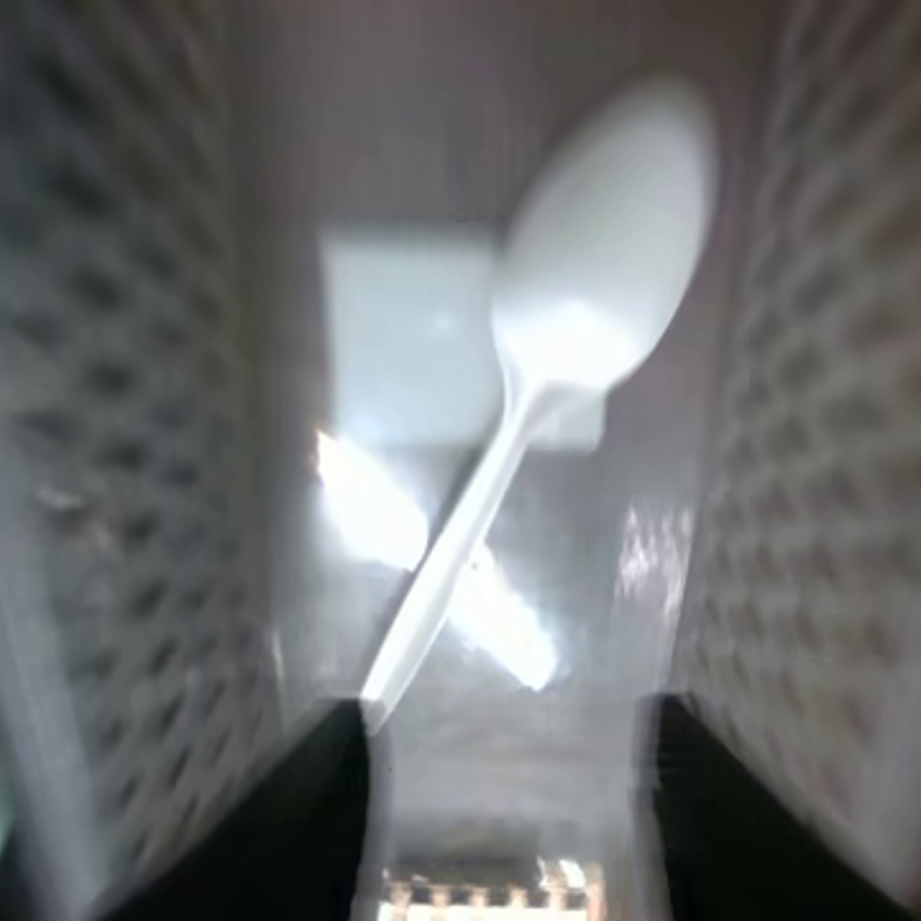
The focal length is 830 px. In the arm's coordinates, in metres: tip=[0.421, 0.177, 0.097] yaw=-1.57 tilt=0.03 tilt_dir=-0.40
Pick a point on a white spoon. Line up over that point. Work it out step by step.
White spoon: at (602, 246)
Where the gripper would land: (494, 429)
Gap right in the image ≈ 0.022 m
Gap up in the image ≈ 0.042 m
Image right, in the arm's axes = (cos(yaw), sin(yaw)) = (cos(-1.57), sin(-1.57)) = (0.001, -1.000)
Image up, in the arm's axes = (-sin(yaw), cos(yaw)) = (1.000, 0.001)
Move = gap right × image right + gap up × image up = 0.022 × (0.001, -1.000) + 0.042 × (1.000, 0.001) = (0.042, -0.022) m
New position = tip + move = (0.421, 0.177) + (0.042, -0.022) = (0.463, 0.155) m
Length of the move = √(0.042² + (-0.022)²) = 0.047 m
Lined up before moving (within 0.02 m)? 0.047 ≥ 0.02, so no
